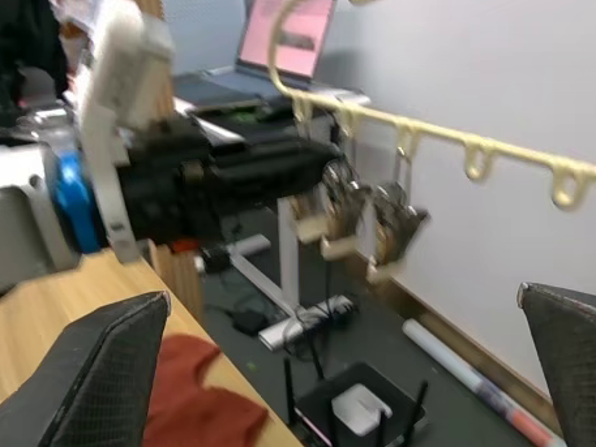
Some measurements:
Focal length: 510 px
pixel (103, 429) distance from lens (centimeters) = 7.0
pixel (55, 210) z distance from camera (centimeters) = 23.1
camera-nearest of pixel (208, 150) and pixel (376, 275) = pixel (208, 150)
pixel (327, 435) camera distance (centimeters) = 97.5
